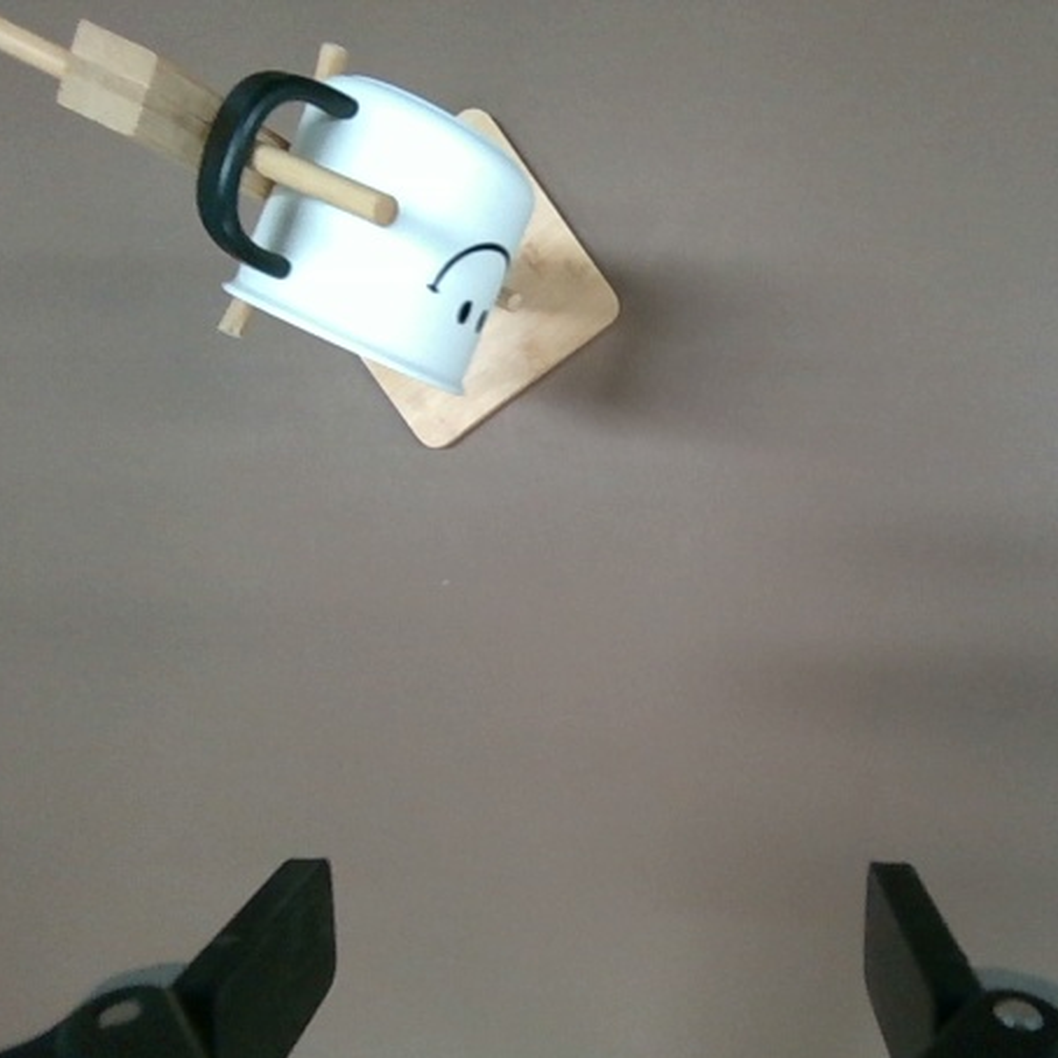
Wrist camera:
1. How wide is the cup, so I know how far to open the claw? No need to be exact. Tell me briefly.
About 107 millimetres.
